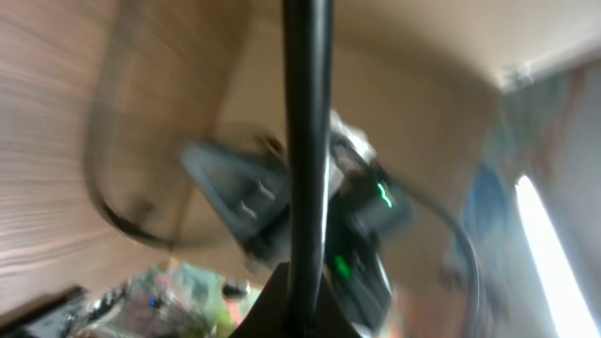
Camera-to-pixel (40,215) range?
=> 42.8 centimetres.
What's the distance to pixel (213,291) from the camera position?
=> 235.0 centimetres.
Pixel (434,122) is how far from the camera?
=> 87.8 centimetres.
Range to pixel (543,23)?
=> 57.7 centimetres.
